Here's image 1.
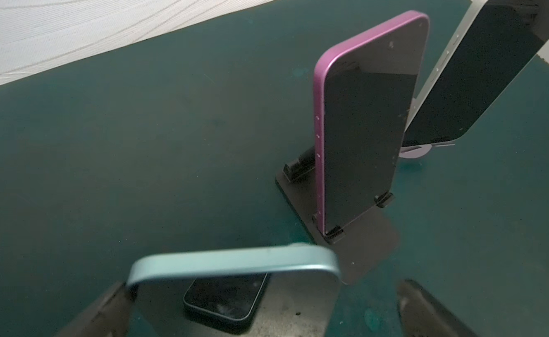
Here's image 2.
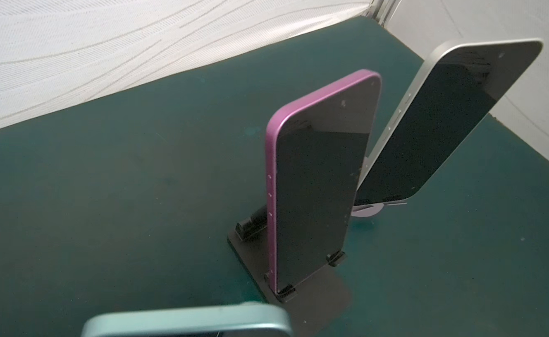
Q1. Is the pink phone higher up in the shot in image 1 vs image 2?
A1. yes

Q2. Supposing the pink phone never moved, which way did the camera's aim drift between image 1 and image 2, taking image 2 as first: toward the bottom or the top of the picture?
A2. the bottom

